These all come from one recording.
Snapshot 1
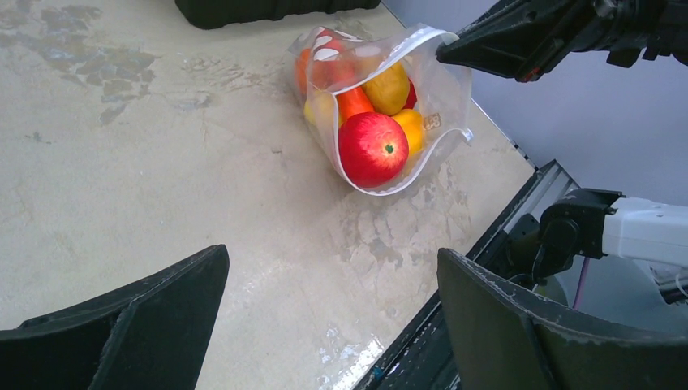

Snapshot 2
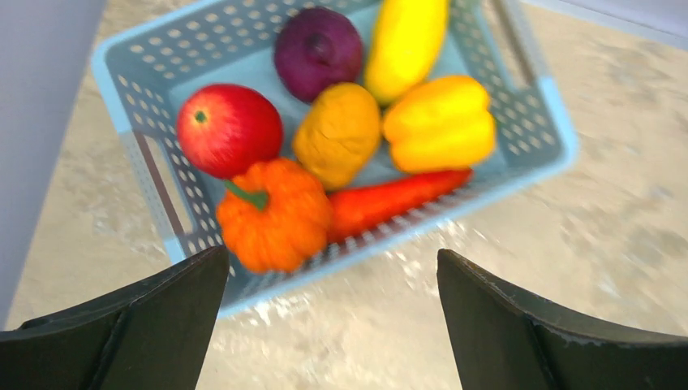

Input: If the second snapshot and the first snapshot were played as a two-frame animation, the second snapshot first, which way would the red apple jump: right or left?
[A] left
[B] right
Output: B
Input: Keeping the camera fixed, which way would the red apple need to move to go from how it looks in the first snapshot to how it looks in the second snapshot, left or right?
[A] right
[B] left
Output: B
